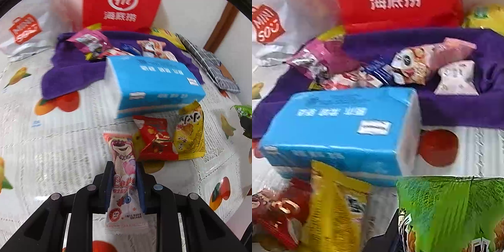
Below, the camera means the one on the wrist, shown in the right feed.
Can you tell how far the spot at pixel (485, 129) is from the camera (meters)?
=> 0.261 m
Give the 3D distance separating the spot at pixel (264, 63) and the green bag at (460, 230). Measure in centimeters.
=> 61.3 cm
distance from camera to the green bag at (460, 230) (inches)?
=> 3.1 in
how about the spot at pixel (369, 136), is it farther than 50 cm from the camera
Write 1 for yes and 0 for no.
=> 0
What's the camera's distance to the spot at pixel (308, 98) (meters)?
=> 0.276 m
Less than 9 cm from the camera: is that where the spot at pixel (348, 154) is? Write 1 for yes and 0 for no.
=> 0
